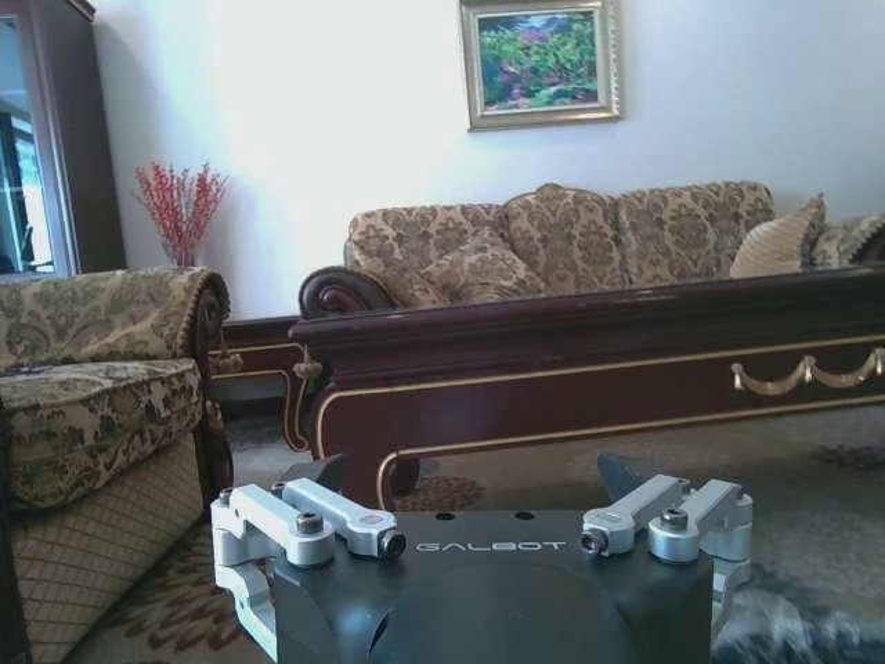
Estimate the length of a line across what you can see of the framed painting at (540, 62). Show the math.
Physical size ≈ 80.5 cm
Endpoints: (465, 65), (620, 59)
Size in the image = √((620 - 465)² + (65 - 59)²) = 155 px
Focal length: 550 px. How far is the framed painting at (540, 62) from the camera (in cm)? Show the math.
Depth = focal length · physical size / size in the image = 550 · 80.5 / 155 = 285.6 cm
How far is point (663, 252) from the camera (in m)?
2.549
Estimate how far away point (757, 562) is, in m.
0.977
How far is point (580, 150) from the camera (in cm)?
285.3
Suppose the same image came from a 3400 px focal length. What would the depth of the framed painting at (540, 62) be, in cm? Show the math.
Depth = focal length · physical size / size in the image = 3400 · 80.5 / 155 = 1765.8 cm
